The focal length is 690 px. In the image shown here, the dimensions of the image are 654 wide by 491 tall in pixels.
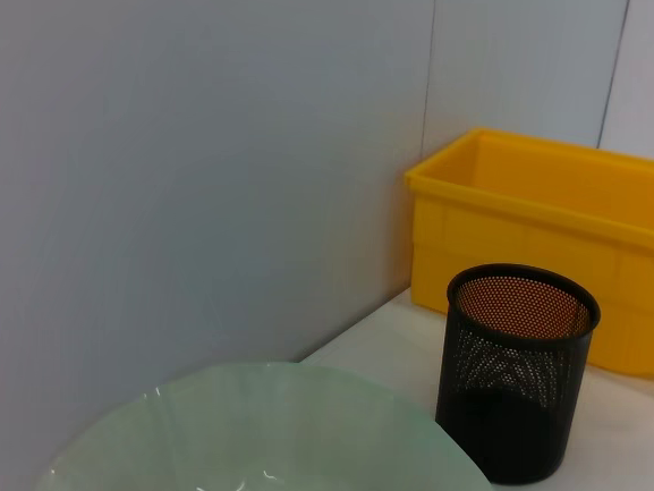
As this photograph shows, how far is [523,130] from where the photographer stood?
701 mm

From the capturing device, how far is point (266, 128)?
0.41 metres

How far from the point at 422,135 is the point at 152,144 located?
0.876 feet

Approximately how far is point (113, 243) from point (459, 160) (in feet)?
1.08

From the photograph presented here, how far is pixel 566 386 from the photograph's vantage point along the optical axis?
0.39 m

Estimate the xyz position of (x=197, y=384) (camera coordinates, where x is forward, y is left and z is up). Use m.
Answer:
(0.392, 0.073, -0.079)

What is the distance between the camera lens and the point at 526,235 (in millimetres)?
488

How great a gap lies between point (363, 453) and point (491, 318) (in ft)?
0.40

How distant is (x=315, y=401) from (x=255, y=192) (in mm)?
129

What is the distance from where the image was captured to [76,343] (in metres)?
0.35

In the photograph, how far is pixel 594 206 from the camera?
1.913ft

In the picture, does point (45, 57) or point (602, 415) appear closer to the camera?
point (45, 57)

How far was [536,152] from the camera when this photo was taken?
0.59m

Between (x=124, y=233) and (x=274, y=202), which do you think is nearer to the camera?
(x=124, y=233)

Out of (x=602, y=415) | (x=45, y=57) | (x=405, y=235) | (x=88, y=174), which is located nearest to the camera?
(x=45, y=57)

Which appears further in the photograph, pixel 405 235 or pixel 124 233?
pixel 405 235

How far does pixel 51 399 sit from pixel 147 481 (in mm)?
66

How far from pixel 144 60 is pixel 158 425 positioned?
0.627ft

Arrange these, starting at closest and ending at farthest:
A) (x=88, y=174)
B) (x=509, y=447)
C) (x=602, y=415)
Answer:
(x=88, y=174), (x=509, y=447), (x=602, y=415)

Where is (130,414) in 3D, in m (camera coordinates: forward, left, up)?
(0.368, 0.104, -0.090)

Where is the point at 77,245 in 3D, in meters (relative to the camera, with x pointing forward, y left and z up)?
(0.329, 0.119, 0.000)

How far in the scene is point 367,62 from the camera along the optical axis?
1.526 ft

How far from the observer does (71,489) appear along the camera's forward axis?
332mm
